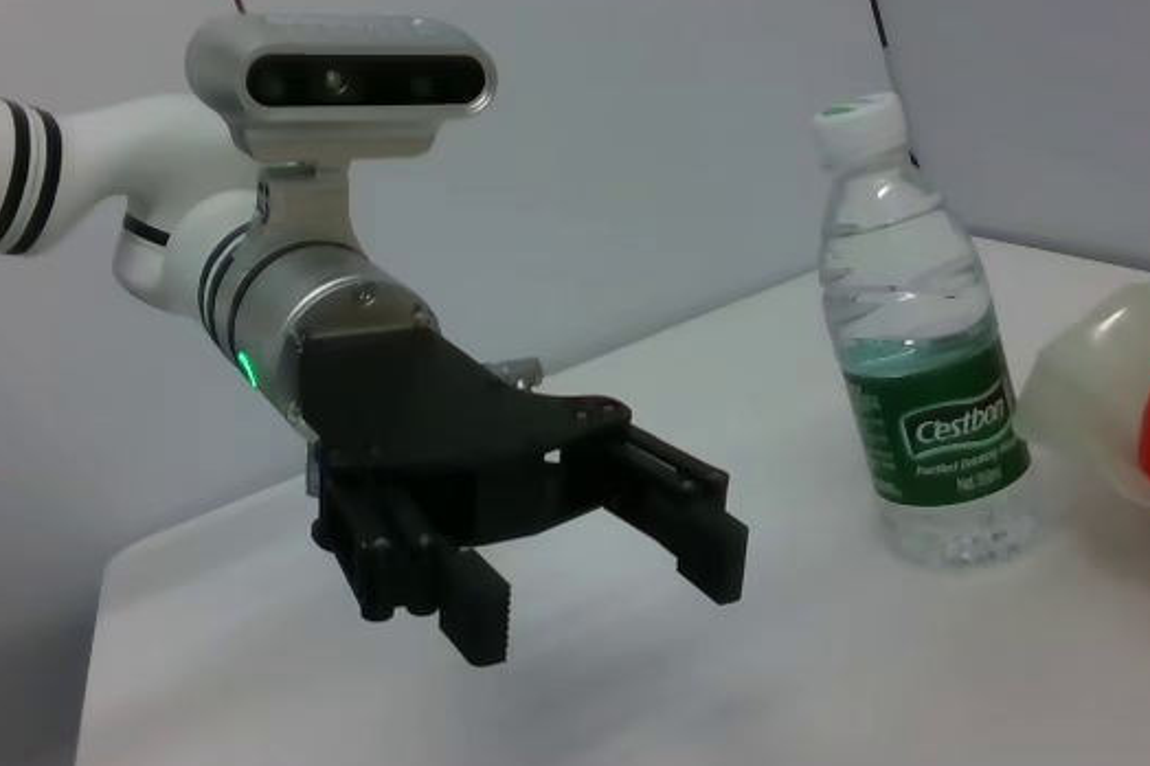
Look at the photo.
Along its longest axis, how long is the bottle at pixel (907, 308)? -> Approx. 7.1 inches
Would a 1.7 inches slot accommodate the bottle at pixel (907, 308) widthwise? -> Nope
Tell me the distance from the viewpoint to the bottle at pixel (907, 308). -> Approx. 18.5 inches
